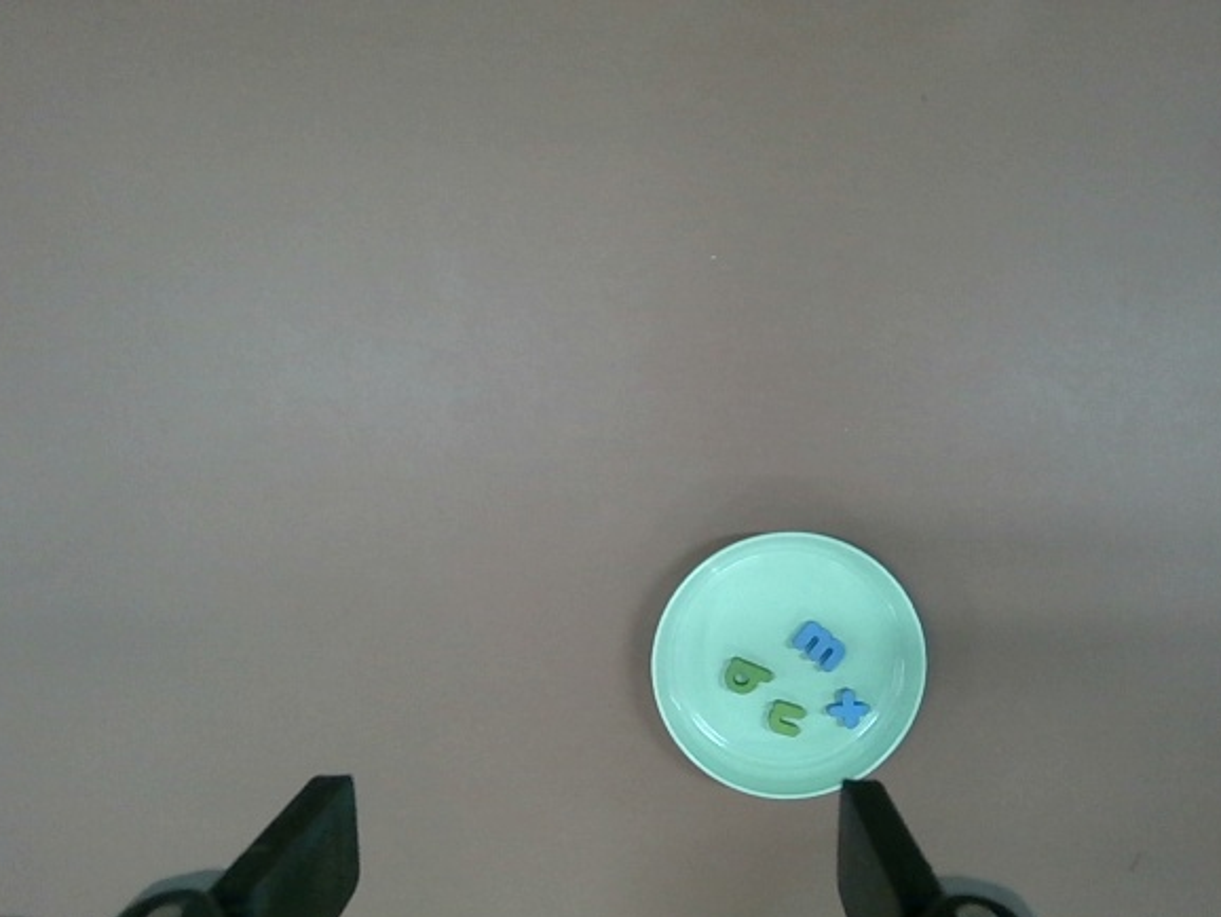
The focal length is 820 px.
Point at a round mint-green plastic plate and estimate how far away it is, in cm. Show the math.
Location: (748, 601)
Opposite edges: (653, 665), (924, 665)
Span in pixels = 924 - 653 = 271 px
Actual span ~ 19.8 cm
Distance from the camera = focal length * actual span / span in pixels = 820 * 19.8 / 271 = 59.9 cm
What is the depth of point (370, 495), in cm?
61.5
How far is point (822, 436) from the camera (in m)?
0.61
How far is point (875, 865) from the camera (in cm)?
12.4
